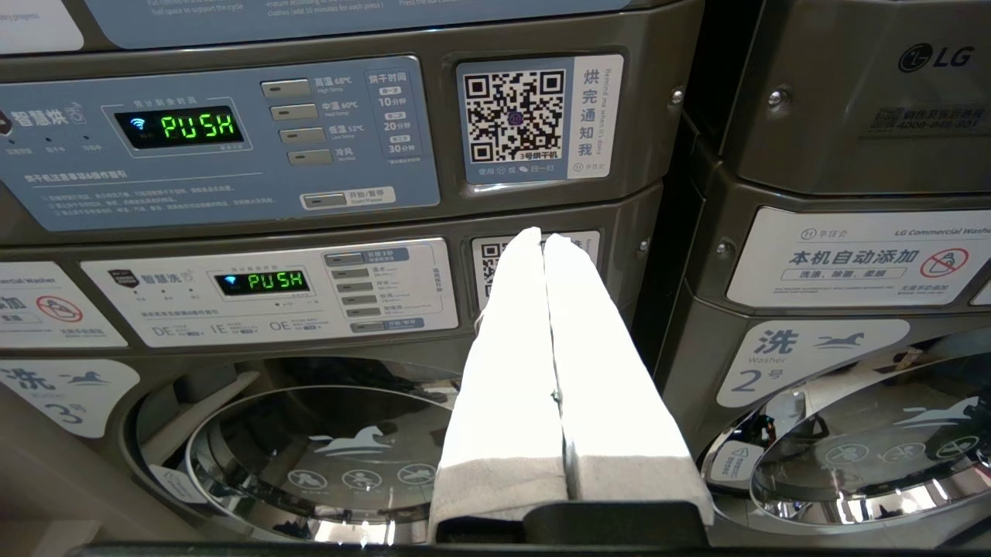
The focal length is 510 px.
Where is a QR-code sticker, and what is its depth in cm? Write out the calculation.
Pixel: (514, 99)
Opposite edges: (467, 119), (564, 113)
Size in pixels = √((564 − 467)² + (119 − 113)²) = 97 px
Physical size ≈ 6.1 cm
Distance = focal length × physical size ÷ size in pixels = 510 × 6.1 ÷ 97 = 32.1 cm
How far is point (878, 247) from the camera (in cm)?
39.7
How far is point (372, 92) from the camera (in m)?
0.293
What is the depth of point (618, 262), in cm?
42.4
